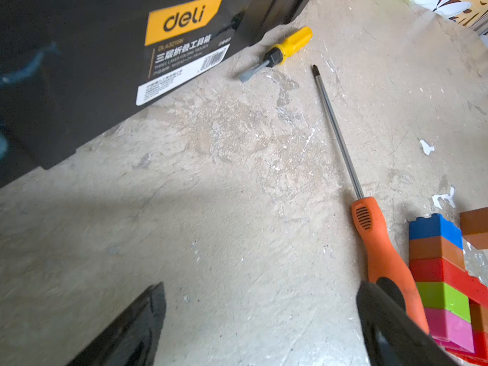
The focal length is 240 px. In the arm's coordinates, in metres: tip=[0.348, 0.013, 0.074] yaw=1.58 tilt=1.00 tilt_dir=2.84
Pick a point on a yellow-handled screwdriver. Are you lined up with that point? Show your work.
Yellow-handled screwdriver: pixel (297, 40)
Spot straight below the gripper: (220, 295)
Error right in the picture ≈ 0.060 m
Error up in the picture ≈ 0.224 m
Picture right, in the arm's axes = (cos(yaw), sin(yaw)) = (cos(1.58), sin(1.58)) = (-0.009, 1.000)
Picture up, in the arm's axes = (-sin(yaw), cos(yaw)) = (-1.000, -0.009)
Move = error right × picture right + error up × picture up = 0.060 × (-0.009, 1.000) + 0.224 × (-1.000, -0.009) = (-0.225, 0.058) m
Goal = tip + move = (0.348, 0.013) + (-0.225, 0.058) = (0.123, 0.071) m
Distance to move = √((-0.225)² + 0.058²) = 0.232 m
Lined up (within 0.02 m)? 0.232 ≥ 0.02, so no
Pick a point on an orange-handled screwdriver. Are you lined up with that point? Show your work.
Orange-handled screwdriver: pixel (387, 265)
Spot straight below the gripper: (220, 295)
Error right in the picture ≈ 0.125 m
Error up in the picture ≈ 0.018 m
Picture right, in the arm's axes = (cos(yaw), sin(yaw)) = (cos(1.58), sin(1.58)) = (-0.009, 1.000)
Picture up, in the arm's axes = (-sin(yaw), cos(yaw)) = (-1.000, -0.009)
Move = error right × picture right + error up × picture up = 0.125 × (-0.009, 1.000) + 0.018 × (-1.000, -0.009) = (-0.019, 0.125) m
Goal = tip + move = (0.348, 0.013) + (-0.019, 0.125) = (0.329, 0.138) m
Distance to move = √((-0.019)² + 0.125²) = 0.126 m
Lined up (within 0.02 m)? 0.126 ≥ 0.02, so no
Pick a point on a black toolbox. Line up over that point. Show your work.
Black toolbox: pixel (73, 29)
Spot straight below the gripper: (220, 295)
Error right in the picture ≈ -0.076 m
Error up in the picture ≈ 0.068 m
Picture right, in the arm's axes = (cos(yaw), sin(yaw)) = (cos(1.58), sin(1.58)) = (-0.009, 1.000)
Picture up, in the arm's axes = (-sin(yaw), cos(yaw)) = (-1.000, -0.009)
Move = error right × picture right + error up × picture up = -0.076 × (-0.009, 1.000) + 0.068 × (-1.000, -0.009) = (-0.067, -0.077) m
Goal = tip + move = (0.348, 0.013) + (-0.067, -0.077) = (0.281, -0.064) m
Distance to move = √((-0.067)² + (-0.077)²) = 0.102 m
Lined up before the move (within 0.02 m)? 0.102 ≥ 0.02, so no
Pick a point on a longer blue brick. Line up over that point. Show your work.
Longer blue brick: pixel (435, 226)
Spot straight below the gripper: (220, 295)
Error right in the picture ≈ 0.196 m
Error up in the picture ≈ 0.051 m
Picture right, in the arm's axes = (cos(yaw), sin(yaw)) = (cos(1.58), sin(1.58)) = (-0.009, 1.000)
Picture up, in the arm's axes = (-sin(yaw), cos(yaw)) = (-1.000, -0.009)
Move = error right × picture right + error up × picture up = 0.196 × (-0.009, 1.000) + 0.051 × (-1.000, -0.009) = (-0.053, 0.196) m
Goal = tip + move = (0.348, 0.013) + (-0.053, 0.196) = (0.295, 0.209) m
Distance to move = √((-0.053)² + 0.196²) = 0.203 m
Lined up before the move (within 0.02 m)? 0.203 ≥ 0.02, so no
